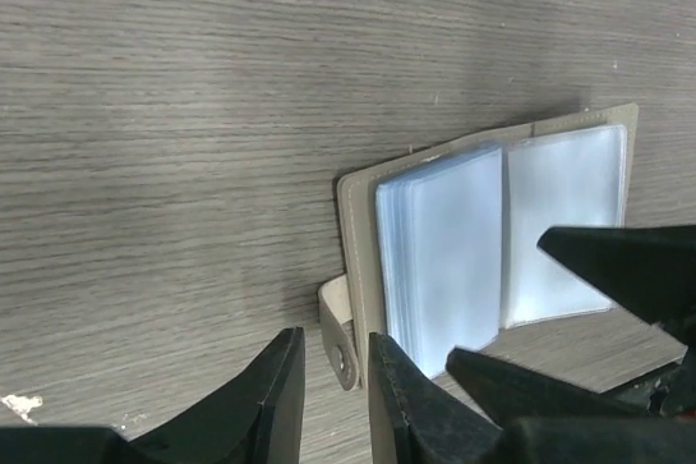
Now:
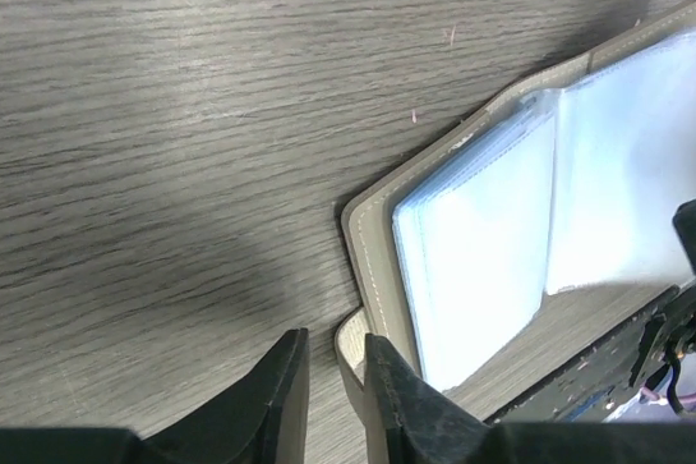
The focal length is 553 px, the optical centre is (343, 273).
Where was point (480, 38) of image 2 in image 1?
[457, 104]
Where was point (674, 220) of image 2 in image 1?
moved
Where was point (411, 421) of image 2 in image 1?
on the gripper
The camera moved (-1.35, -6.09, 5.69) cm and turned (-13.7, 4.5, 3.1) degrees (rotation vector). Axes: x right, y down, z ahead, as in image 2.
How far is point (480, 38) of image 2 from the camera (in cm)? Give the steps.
Same point in image 1: (457, 104)
Lens distortion: small
Without the rotation = (457, 104) rotated by (13.7, -4.5, -3.1) degrees = (408, -57)
Disparity in y = -57 - 38 = -95 px
Pixels from centre = -57 - 273 = -330 px
Depth = (focal length · move down - pixels from centre · move ahead) / disparity = (553 · (-6.09) - (-330) · 5.69) / (-95) = (-3367.77 - (-1877.7)) / (-95) = -1490.07 / (-95) = 15.7 cm
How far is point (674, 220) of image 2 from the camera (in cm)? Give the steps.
Same point in image 1: it moved, so can't triangulate
Estimated depth ≈ 18.2 cm
